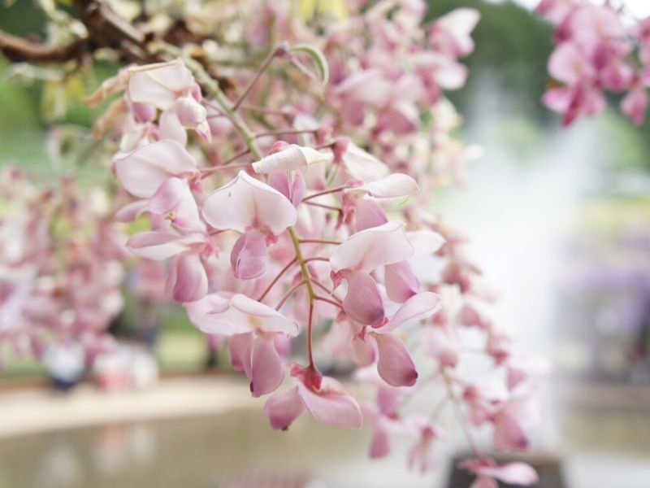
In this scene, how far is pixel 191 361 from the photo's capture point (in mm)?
3627

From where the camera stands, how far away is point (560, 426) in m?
2.94

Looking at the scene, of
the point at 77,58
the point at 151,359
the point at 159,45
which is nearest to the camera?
the point at 159,45

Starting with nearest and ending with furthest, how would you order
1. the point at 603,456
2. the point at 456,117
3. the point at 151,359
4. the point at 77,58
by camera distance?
the point at 77,58, the point at 456,117, the point at 603,456, the point at 151,359

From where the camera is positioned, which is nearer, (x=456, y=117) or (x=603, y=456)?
(x=456, y=117)

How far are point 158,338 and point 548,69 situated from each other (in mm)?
3344

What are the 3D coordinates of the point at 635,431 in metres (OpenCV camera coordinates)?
(1.16, 0.70, 2.84)

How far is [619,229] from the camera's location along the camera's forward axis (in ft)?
13.1

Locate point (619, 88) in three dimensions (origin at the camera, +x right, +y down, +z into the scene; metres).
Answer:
(0.11, -0.06, 0.28)

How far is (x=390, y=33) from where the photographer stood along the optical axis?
1.00ft

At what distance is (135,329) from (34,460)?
1148mm

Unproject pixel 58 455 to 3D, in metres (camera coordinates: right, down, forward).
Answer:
(-0.82, 0.65, 2.36)

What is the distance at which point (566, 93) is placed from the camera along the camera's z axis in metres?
0.27

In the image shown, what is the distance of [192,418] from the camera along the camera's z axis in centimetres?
290

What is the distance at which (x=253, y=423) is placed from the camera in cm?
300

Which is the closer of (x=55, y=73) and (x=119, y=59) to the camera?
(x=119, y=59)

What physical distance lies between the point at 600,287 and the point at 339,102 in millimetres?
3910

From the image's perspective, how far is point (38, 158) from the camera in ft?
11.6

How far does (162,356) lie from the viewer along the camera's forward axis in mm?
3576

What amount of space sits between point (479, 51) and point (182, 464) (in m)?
2.47

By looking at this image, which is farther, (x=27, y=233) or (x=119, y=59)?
(x=27, y=233)

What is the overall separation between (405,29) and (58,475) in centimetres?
221

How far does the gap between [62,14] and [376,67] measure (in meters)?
0.13
